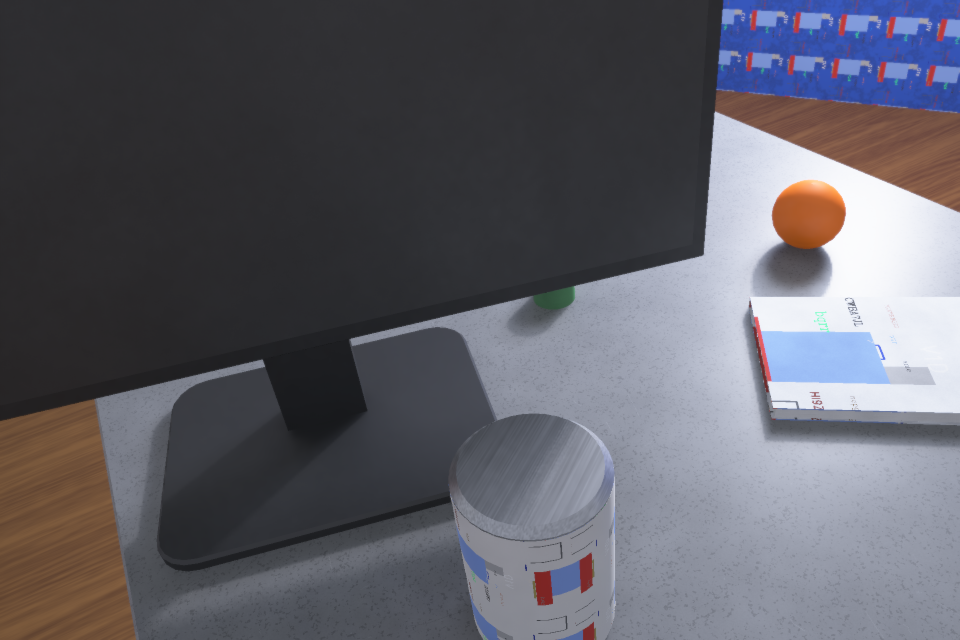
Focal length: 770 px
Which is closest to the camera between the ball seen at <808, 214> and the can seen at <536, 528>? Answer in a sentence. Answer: The can is closer.
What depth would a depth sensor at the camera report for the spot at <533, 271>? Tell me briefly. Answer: 48.5 centimetres or so.
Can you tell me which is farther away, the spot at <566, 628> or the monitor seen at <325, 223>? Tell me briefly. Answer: Farther: the monitor seen at <325, 223>
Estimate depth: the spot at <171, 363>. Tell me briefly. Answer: Roughly 45.8 centimetres from the viewpoint.
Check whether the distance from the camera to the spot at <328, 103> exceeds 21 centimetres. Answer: yes
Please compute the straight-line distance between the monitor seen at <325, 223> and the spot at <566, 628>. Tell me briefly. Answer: 24.6 centimetres
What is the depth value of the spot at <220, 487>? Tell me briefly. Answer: 48.7 centimetres from the camera.
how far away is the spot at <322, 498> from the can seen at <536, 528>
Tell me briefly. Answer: Around 19.8 centimetres.
